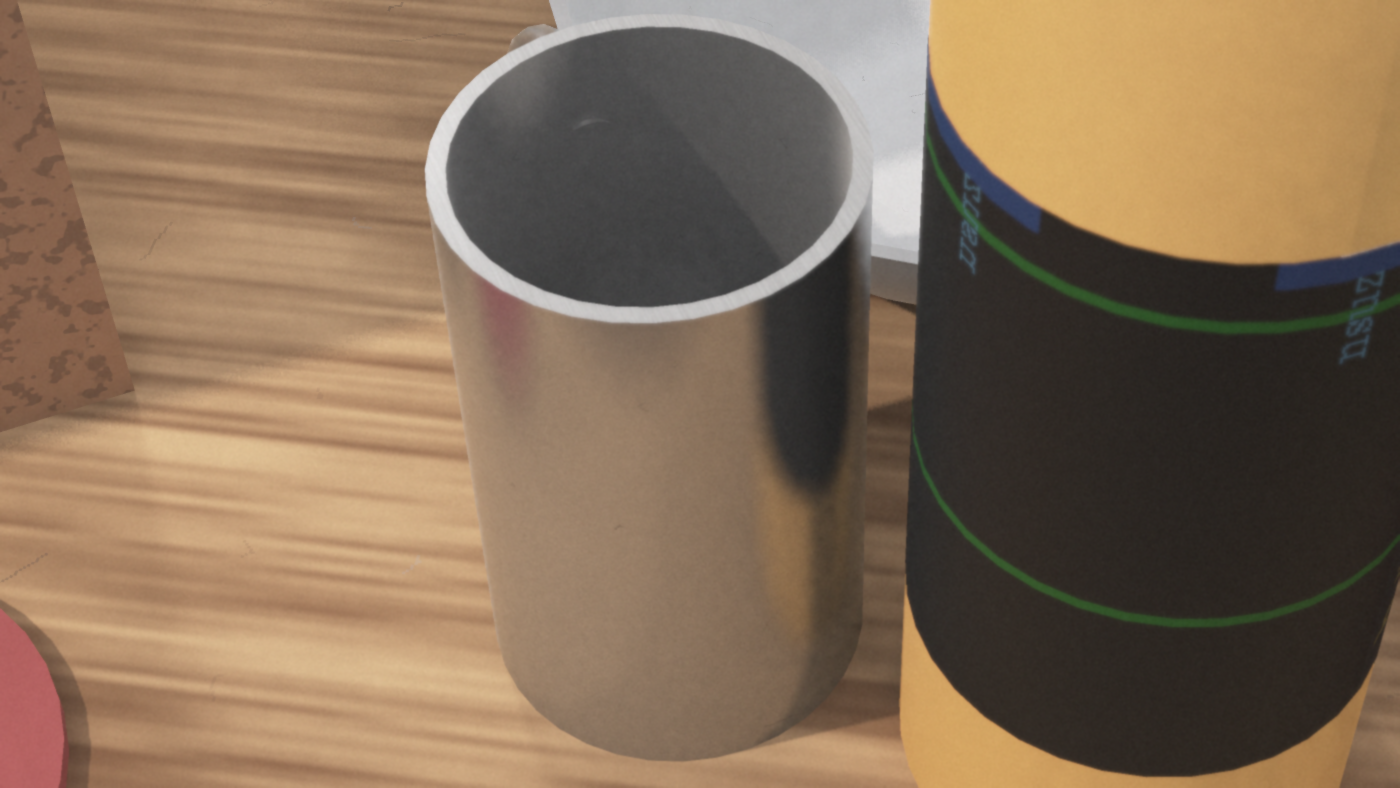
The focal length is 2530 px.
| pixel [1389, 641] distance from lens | 44 centimetres |
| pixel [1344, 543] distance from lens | 35 centimetres |
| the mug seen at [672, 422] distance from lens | 37 centimetres |
